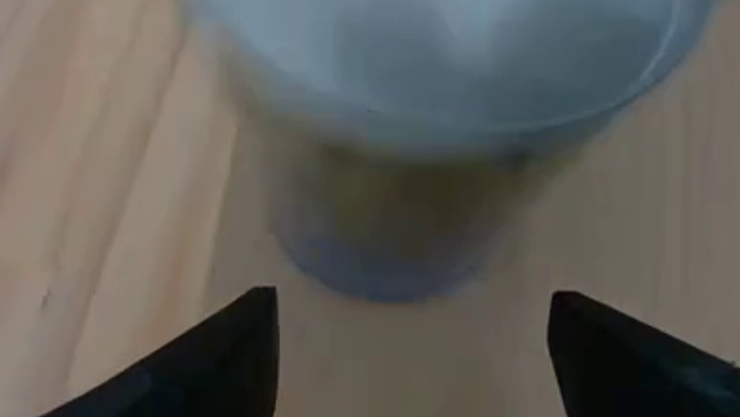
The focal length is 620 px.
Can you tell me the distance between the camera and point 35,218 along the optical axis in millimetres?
303

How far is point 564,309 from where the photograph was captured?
102mm

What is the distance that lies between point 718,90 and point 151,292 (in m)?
0.25

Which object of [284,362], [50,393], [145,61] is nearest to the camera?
[284,362]

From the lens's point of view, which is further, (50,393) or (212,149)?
(212,149)

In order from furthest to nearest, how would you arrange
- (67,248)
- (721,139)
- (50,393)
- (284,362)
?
(67,248), (50,393), (721,139), (284,362)

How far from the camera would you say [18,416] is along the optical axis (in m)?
0.27

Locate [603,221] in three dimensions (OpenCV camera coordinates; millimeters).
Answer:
(62, 4, 162)

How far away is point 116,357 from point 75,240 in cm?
6.2

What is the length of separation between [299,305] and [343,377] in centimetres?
2.1

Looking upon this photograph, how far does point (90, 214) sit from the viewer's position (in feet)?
1.00

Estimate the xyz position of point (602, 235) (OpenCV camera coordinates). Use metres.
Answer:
(0.061, 0.007, 0.161)

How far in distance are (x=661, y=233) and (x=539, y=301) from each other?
0.127ft

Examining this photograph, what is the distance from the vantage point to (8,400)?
27.6 centimetres

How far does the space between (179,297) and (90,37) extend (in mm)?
156

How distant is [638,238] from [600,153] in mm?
25

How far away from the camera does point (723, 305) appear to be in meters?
0.16

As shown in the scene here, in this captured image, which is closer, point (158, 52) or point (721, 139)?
point (721, 139)

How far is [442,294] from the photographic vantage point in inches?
6.08

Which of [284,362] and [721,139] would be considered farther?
[721,139]

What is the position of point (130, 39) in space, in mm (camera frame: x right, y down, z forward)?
(-131, -93, 338)

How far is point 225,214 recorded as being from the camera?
160 mm

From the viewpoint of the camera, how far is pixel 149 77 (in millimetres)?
331
